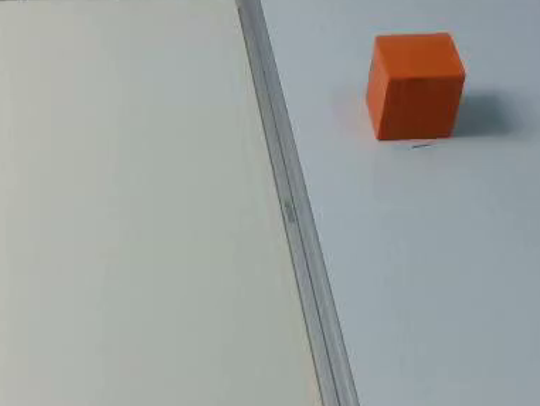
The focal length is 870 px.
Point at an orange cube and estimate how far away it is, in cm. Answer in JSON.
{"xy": [417, 74], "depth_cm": 55.9}
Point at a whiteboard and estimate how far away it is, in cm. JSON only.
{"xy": [455, 240], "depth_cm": 53.7}
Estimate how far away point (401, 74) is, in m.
0.56
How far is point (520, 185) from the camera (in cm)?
56.8
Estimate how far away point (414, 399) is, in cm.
46.3
